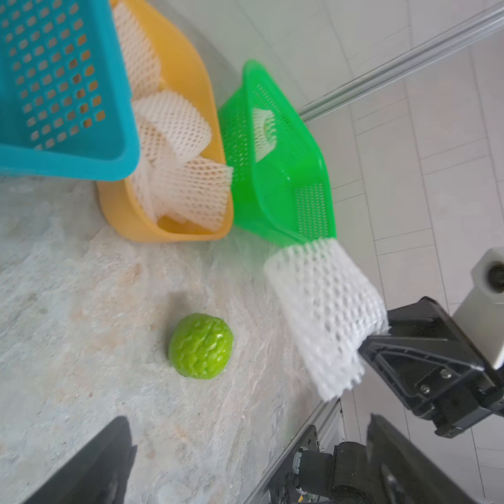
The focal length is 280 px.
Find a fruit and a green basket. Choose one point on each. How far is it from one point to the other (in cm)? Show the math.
Fruit: pixel (200, 349), depth ≈ 29.7 cm
Green basket: pixel (281, 184), depth ≈ 67.5 cm
Difference in the image plane ≈ 29.1 cm
Depth difference = 67.5 − 29.7 = 37.8 cm
Distance = √(difference in the image plane² + depth difference²) = √(29.1² + 37.8²) = 47.7 cm
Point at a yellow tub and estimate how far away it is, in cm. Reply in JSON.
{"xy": [185, 77], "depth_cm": 37.7}
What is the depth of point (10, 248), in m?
0.22
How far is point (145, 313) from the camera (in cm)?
31.2
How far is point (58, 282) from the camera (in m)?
0.24
